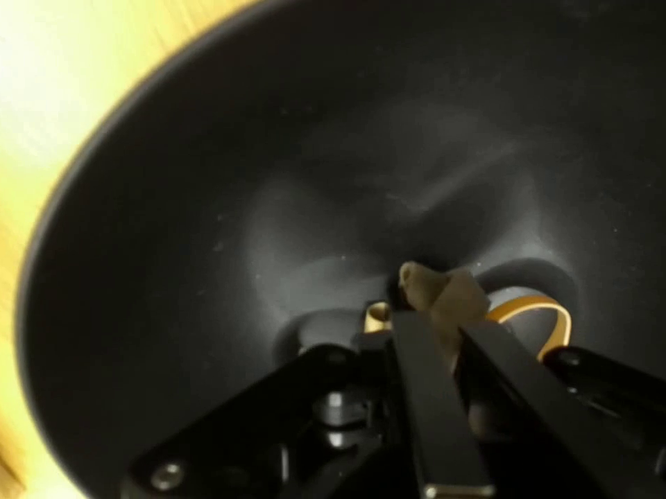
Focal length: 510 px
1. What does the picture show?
A black gripper reaches into a dark bowl holding a brownish folded piece and a curled yellow-orange strip, with a light wood-coloured surface outside.
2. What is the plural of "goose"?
Geese
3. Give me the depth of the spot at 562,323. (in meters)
0.16
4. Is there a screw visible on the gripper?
Yes, there is a screw visible on the gripper.
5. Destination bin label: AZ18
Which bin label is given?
AZ18
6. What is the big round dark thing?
It looks like a black bowl.
